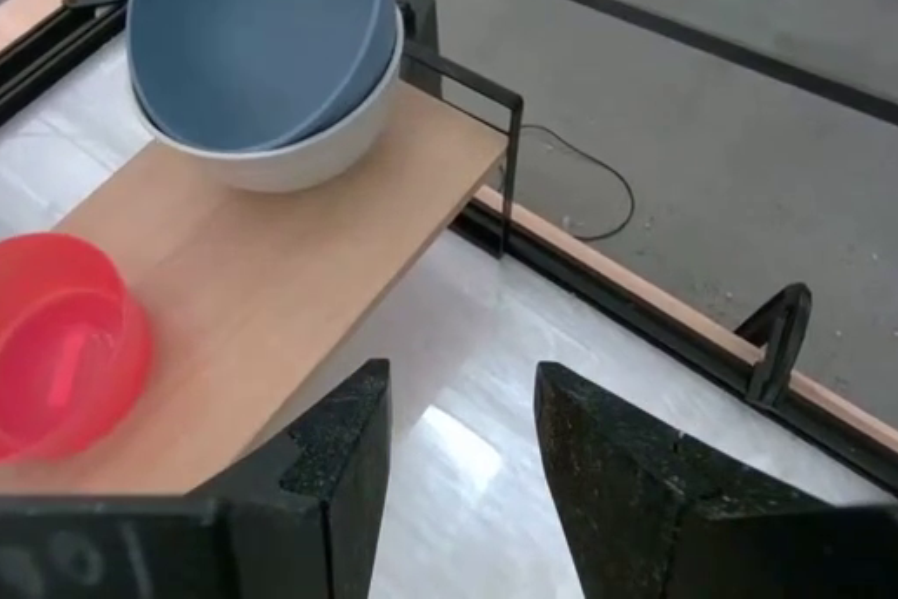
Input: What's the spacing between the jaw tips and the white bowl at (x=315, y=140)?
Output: 0.184 m
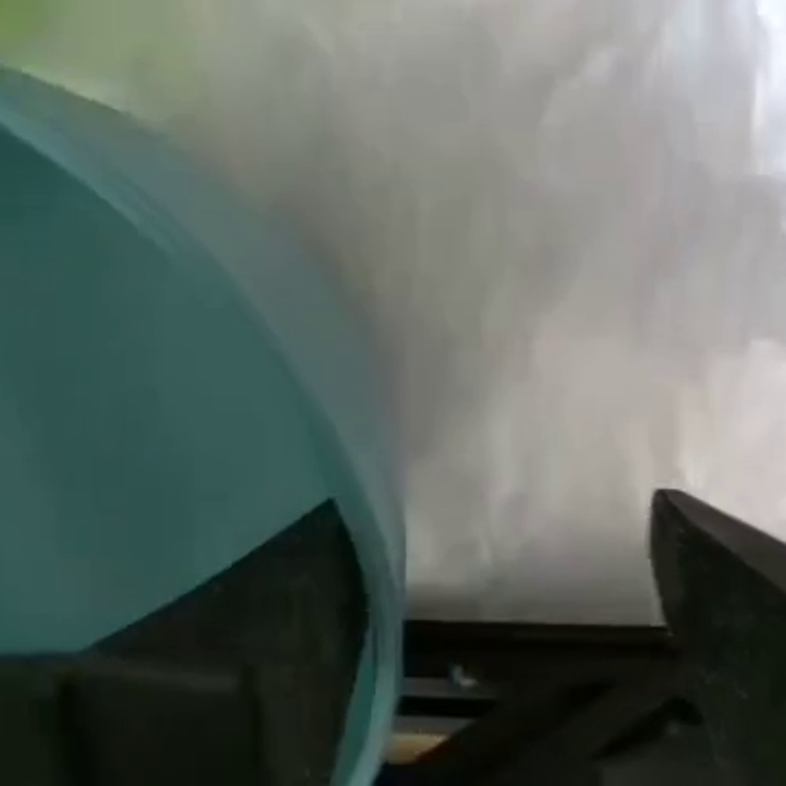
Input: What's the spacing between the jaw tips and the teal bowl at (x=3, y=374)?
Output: 0.110 m
